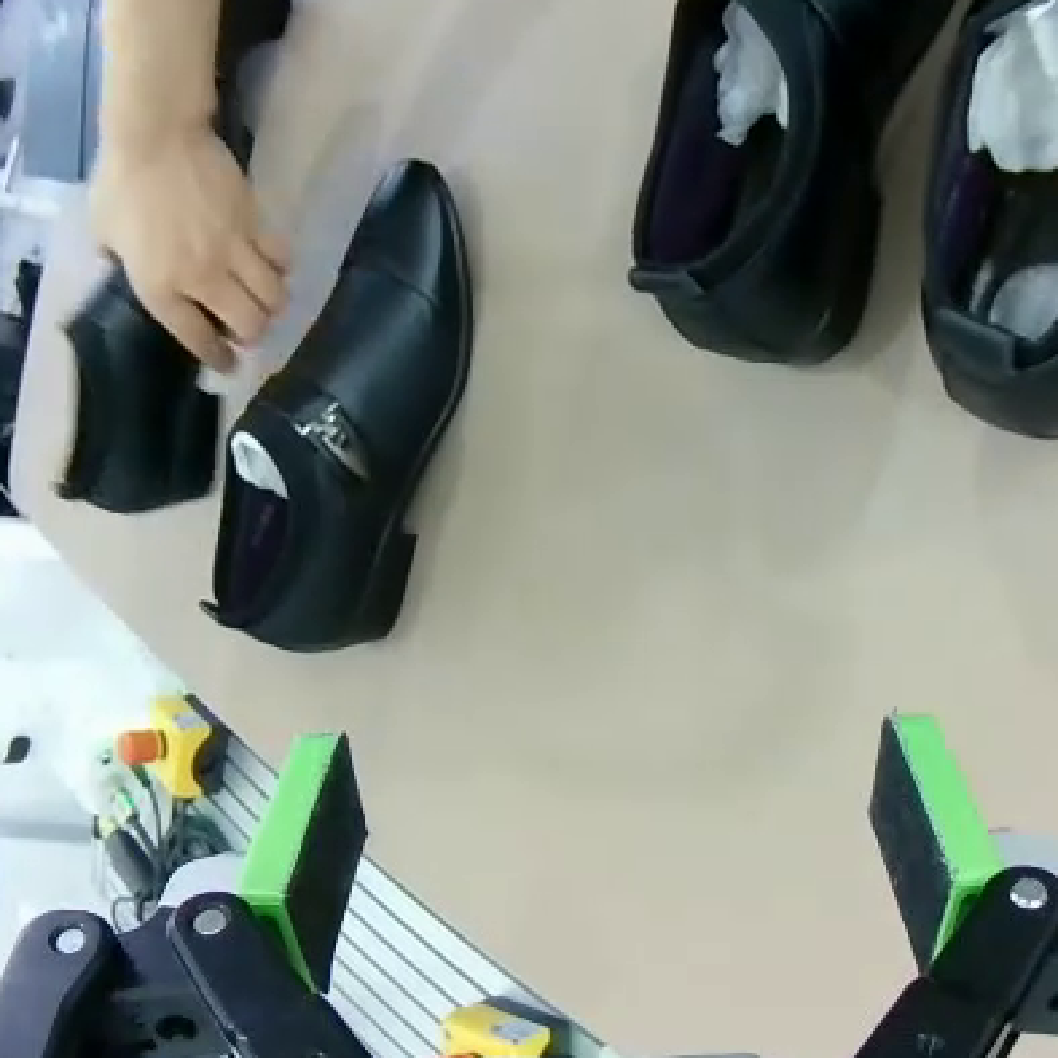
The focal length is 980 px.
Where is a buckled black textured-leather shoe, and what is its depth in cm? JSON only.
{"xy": [328, 449], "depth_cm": 47.8}
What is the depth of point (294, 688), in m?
0.60
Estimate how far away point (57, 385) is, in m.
0.92
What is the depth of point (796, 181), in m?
0.31
